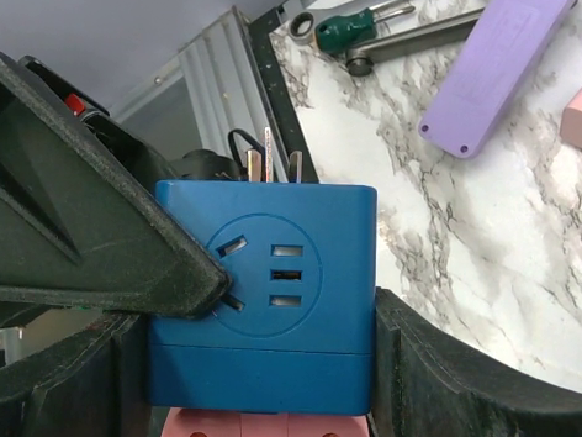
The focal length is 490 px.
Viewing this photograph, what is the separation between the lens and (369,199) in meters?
0.126

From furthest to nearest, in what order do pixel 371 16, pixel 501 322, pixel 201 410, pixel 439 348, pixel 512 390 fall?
1. pixel 371 16
2. pixel 501 322
3. pixel 201 410
4. pixel 439 348
5. pixel 512 390

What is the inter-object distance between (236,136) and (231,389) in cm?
43.7

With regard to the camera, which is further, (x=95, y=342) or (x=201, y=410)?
(x=201, y=410)

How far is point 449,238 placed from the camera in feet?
1.334

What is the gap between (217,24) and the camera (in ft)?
1.978

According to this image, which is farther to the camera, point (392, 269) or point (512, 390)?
point (392, 269)

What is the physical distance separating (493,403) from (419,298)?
1.186 ft

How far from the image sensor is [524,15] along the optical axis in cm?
36.1

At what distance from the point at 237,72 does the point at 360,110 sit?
0.573 feet

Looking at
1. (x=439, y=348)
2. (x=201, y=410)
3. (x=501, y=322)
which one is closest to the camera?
(x=439, y=348)

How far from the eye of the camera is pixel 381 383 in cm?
11.7

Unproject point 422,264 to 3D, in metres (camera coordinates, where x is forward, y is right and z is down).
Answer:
(0.413, 0.112, 0.040)

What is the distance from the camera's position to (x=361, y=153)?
18.31 inches

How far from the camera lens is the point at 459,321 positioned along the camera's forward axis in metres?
0.388

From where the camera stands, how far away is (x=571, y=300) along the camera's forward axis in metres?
0.352

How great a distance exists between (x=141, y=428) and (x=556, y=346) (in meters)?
0.333

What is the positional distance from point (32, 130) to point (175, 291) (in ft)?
0.180

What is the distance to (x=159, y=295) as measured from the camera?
0.114 meters

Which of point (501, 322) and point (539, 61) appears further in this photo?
point (539, 61)

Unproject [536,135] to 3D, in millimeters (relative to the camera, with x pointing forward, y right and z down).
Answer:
(389, 196, -66)

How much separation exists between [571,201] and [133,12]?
492 millimetres

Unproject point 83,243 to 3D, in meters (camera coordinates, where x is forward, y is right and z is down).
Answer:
(0.117, -0.051, 0.006)
